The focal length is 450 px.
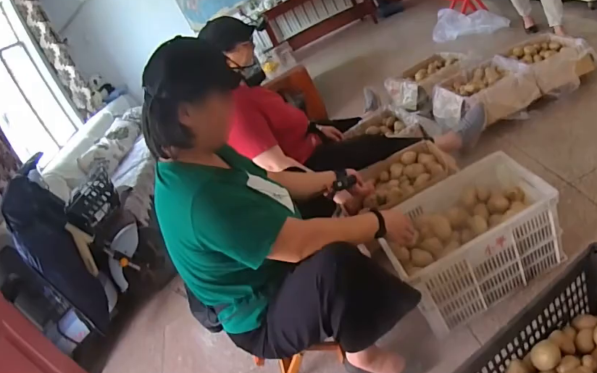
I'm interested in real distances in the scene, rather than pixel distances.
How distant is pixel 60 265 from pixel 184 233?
1420mm

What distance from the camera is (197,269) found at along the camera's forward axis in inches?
40.37

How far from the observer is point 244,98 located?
1.571 metres

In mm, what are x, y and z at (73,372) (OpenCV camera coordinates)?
(-1244, 823, 1974)

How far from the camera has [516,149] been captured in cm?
177.6

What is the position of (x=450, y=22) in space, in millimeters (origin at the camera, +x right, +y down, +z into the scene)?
(1213, -1510, 3642)

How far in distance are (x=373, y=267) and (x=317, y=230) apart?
0.159 metres

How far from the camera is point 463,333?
1.099m

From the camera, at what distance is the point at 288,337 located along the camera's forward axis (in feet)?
3.453

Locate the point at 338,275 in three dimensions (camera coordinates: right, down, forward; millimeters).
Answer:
(86, 188, 935)

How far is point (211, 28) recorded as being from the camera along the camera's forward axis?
1.618 m

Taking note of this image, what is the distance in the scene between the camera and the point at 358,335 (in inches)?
40.20

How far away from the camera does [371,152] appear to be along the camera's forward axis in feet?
5.719

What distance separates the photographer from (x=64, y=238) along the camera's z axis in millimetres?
2031

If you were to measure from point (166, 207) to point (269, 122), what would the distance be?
28.46 inches
